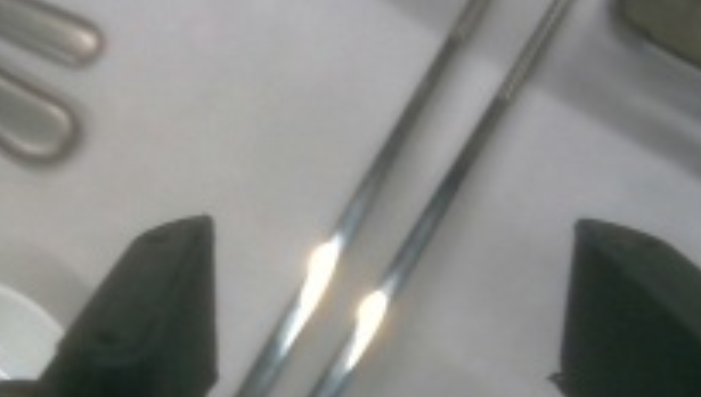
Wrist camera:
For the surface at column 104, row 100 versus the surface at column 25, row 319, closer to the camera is the surface at column 25, row 319.
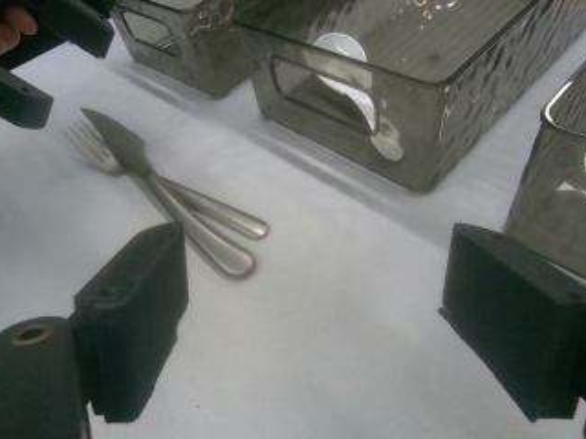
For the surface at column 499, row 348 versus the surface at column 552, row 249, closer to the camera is the surface at column 499, row 348.
